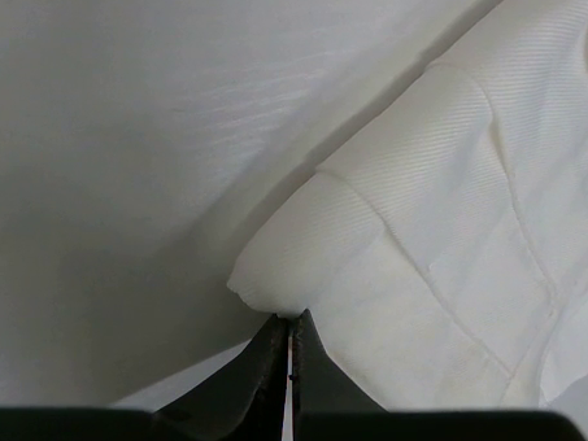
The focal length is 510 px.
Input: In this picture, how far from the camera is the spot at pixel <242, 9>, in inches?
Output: 4.5
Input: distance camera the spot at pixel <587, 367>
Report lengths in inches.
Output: 10.5
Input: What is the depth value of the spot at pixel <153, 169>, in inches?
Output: 4.5
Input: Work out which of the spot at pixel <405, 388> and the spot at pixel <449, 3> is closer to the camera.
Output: spot at pixel <449, 3>
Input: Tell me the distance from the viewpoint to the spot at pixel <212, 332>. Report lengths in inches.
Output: 5.4
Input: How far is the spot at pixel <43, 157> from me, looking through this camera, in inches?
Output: 4.1
